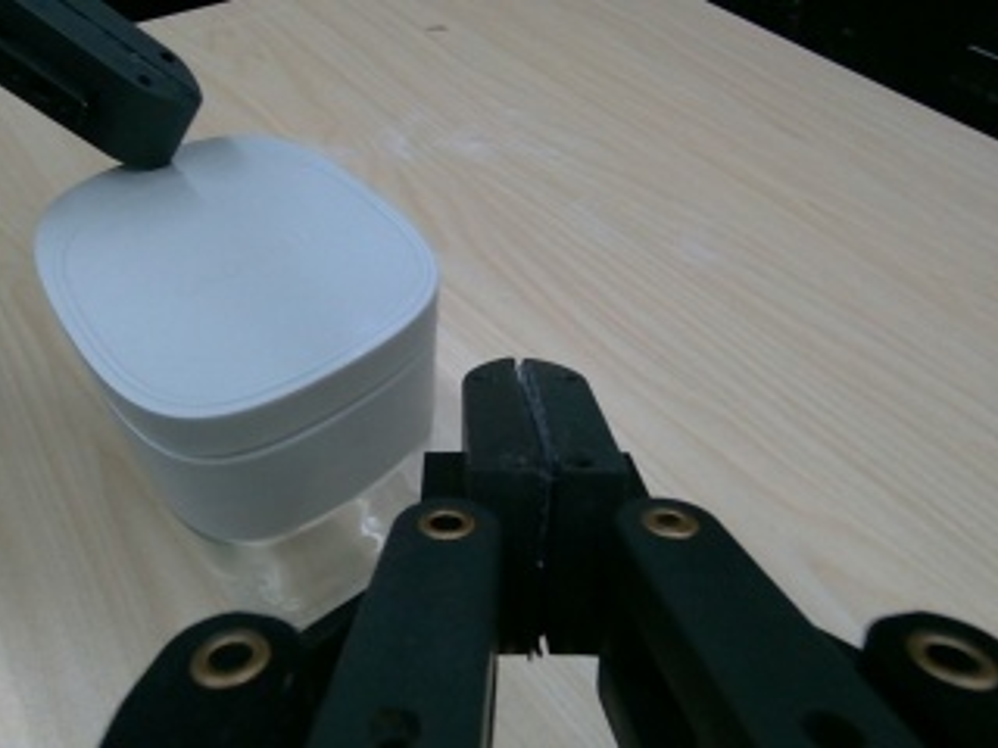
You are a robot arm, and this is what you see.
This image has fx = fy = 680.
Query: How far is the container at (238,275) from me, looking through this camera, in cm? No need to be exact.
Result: Looks like 14 centimeters.
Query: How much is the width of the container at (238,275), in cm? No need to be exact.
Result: Roughly 7 centimeters.
